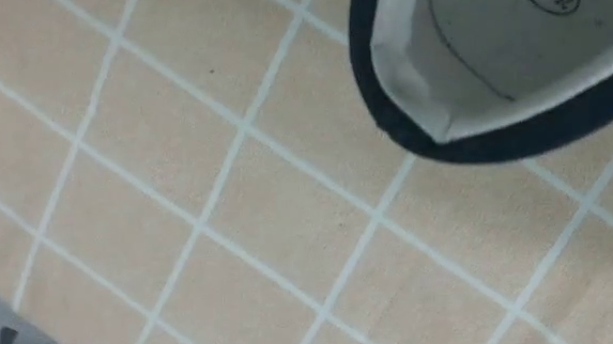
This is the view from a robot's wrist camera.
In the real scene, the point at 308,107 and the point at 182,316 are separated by 9 centimetres, point to point.
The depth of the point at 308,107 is 28 centimetres.
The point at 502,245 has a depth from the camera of 26 centimetres.
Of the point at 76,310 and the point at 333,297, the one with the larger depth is the point at 76,310.
